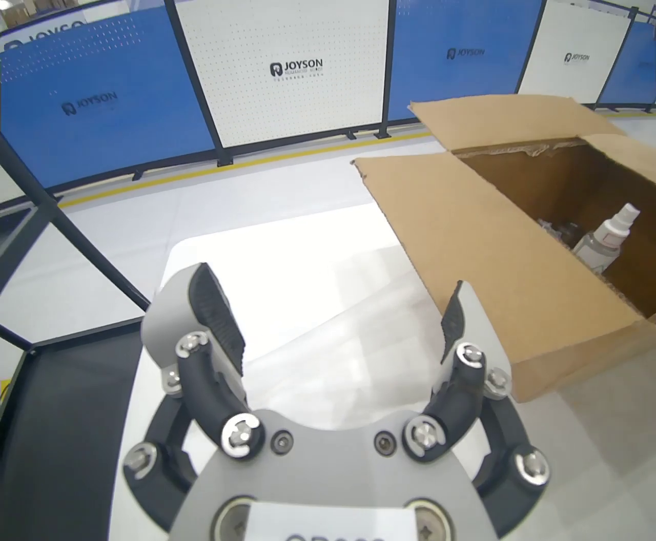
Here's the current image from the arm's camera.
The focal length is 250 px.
The scene depth at the spot at pixel 349,107 is 2.1 m.
Along the camera's viewing axis, the spot at pixel 143,30 is 1.4 m out.
The spot at pixel 483,328 is at a depth of 0.1 m.
In the real scene, the spot at pixel 143,30 and the spot at pixel 411,294 are separated by 2.3 m, point to point.
Depth comparison of the spot at pixel 215,98 and the spot at pixel 482,328: the farther is the spot at pixel 215,98.
Looking through the camera, the spot at pixel 411,294 is about 0.3 m away.
The vector from the spot at pixel 262,86 to the spot at pixel 349,107 has a length of 0.7 m.
A string stretched from the spot at pixel 215,98 to the spot at pixel 482,328 would measure 2.3 m.
